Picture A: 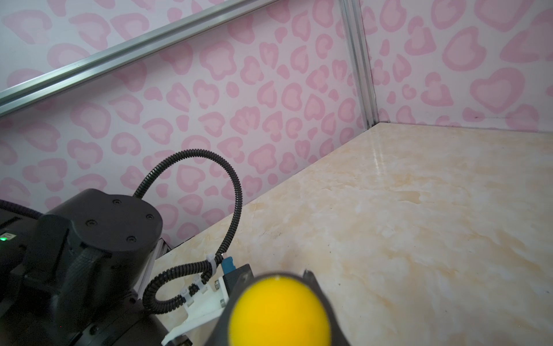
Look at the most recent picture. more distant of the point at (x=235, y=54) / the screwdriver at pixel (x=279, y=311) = The point at (x=235, y=54)
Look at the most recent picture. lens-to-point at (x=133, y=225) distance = 14.8 centimeters
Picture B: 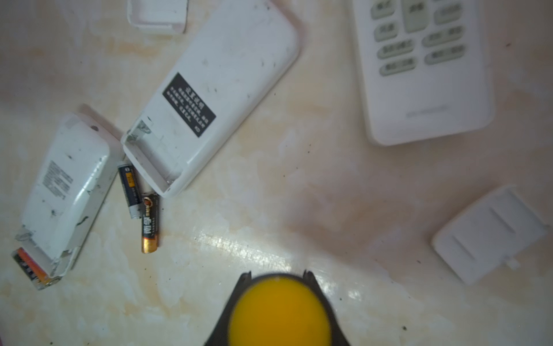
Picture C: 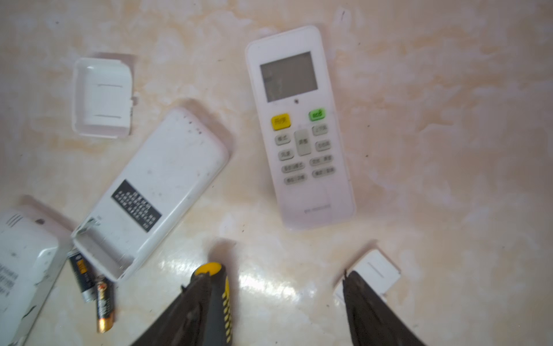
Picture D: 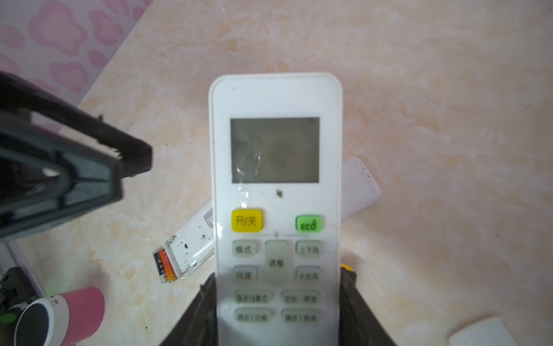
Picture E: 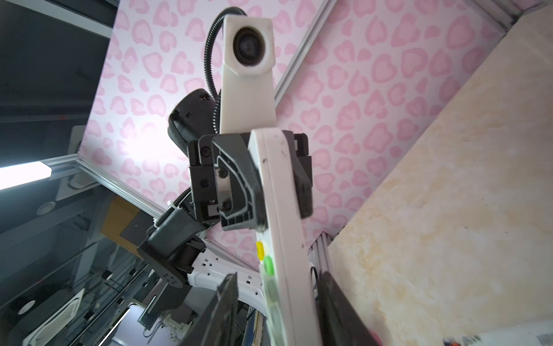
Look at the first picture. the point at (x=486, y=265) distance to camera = 19.6 centimeters
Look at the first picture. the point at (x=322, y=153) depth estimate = 64.2 centimeters
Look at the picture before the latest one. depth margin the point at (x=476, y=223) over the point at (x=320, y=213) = 11.6 centimeters
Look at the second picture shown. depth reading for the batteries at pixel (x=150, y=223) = 14.5 centimeters
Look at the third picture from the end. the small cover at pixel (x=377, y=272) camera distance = 15.4 centimeters
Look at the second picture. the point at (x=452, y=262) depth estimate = 11.1 centimeters
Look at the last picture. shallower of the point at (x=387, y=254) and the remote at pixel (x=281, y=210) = The remote at pixel (x=281, y=210)
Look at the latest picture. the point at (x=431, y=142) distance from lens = 47.1 centimeters
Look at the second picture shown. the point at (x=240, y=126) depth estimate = 13.4 centimeters
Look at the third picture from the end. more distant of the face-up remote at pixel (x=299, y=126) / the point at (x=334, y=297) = The point at (x=334, y=297)
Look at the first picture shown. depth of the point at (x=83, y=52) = 39.7 centimeters
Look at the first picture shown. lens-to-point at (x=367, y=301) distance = 21.2 centimeters
